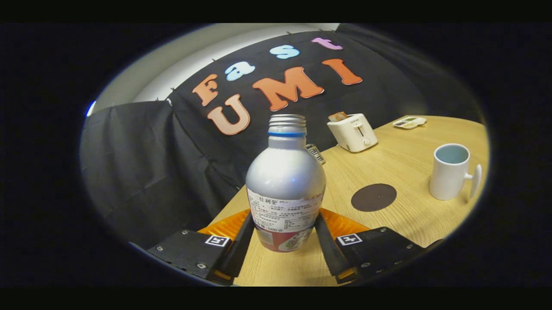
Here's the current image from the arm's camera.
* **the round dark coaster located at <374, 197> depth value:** 25.1 cm
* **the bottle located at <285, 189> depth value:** 9.2 cm
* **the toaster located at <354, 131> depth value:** 46.5 cm
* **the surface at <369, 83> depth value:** 62.4 cm
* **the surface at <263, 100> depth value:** 87.6 cm
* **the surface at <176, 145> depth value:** 97.1 cm
